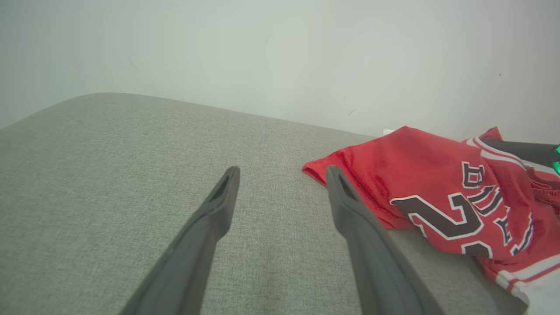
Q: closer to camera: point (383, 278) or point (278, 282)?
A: Point (383, 278)
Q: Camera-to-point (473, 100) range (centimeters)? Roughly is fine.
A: 59 cm
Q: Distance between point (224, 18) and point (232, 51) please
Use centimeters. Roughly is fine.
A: 7 cm
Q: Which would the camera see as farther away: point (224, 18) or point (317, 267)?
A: Point (224, 18)
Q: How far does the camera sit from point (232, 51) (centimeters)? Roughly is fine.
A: 50 cm
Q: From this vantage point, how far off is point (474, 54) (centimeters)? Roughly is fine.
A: 53 cm
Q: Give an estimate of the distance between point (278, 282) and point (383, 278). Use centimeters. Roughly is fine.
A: 13 cm
